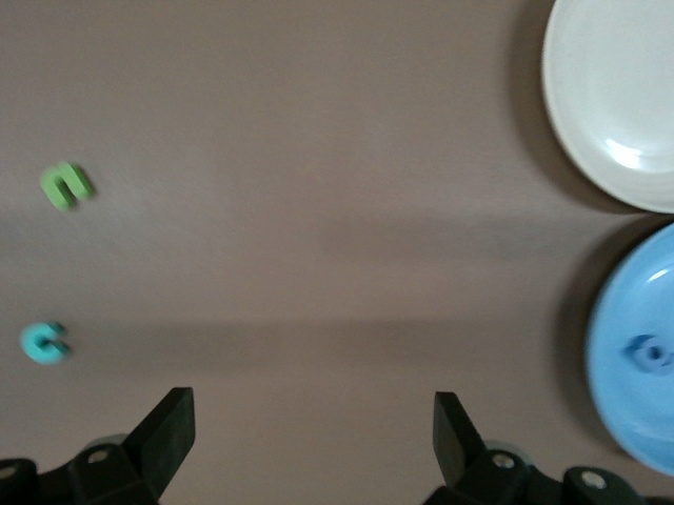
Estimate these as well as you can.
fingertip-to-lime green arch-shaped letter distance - 22.7 centimeters
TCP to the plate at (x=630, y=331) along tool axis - 14.0 centimeters
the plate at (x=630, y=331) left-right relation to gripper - right
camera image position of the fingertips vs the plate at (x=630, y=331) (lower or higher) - lower
